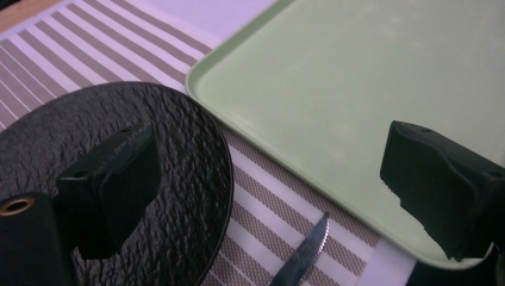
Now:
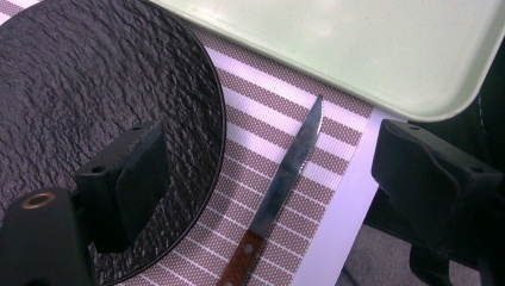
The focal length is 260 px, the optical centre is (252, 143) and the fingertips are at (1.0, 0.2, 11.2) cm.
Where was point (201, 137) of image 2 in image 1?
[202, 227]
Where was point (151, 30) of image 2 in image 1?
[187, 121]
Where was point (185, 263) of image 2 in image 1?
out of view
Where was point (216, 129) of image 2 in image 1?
[218, 222]
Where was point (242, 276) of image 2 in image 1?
out of view
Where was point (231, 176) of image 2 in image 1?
[220, 278]
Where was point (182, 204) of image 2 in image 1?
out of view
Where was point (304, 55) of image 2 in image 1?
[316, 171]
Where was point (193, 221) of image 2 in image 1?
out of view
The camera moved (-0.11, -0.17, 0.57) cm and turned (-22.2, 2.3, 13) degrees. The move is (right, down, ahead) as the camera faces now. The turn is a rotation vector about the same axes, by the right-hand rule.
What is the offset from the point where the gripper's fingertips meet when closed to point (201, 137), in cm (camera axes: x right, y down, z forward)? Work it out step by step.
In image 1: (202, 227)
Lens distortion: small
With the camera's turn undone = (202, 227) rotated by (22.2, -2.3, -13) degrees = (202, 134)
Disparity in y = 134 - 137 = -3 px, too small to triangulate
Depth ≈ 17.3 cm
Right of the camera = (x - centre x) × depth / focal length = (201 - 252) × 17.3 / 260 = -3.4 cm
Down from the camera = (y - centre y) × depth / focal length = (137 - 143) × 17.3 / 260 = -0.4 cm
Offset = (right, down, depth) - fingertips = (-3.4, -0.4, 17.3) - (1.0, 0.2, 11.2) = (-4.4, -0.6, 6.1) cm
Would the fingertips close on that exact spot? no
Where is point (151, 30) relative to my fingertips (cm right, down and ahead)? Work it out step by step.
In image 1: (187, 121)
Lens distortion: small
With the camera's turn undone = (187, 121) rotated by (22.2, -2.3, -13) degrees = (152, 30)
Disparity in x = 152 - 151 = 1 px, too small to triangulate
Depth ≈ 18.5 cm
Right of the camera = (x - centre x) × depth / focal length = (151 - 252) × 18.5 / 260 = -7.2 cm
Down from the camera = (y - centre y) × depth / focal length = (30 - 143) × 18.5 / 260 = -8.0 cm
Offset = (right, down, depth) - fingertips = (-7.2, -8.0, 18.5) - (1.0, 0.2, 11.2) = (-8.2, -8.2, 7.3) cm
Would the fingertips close on that exact spot? no
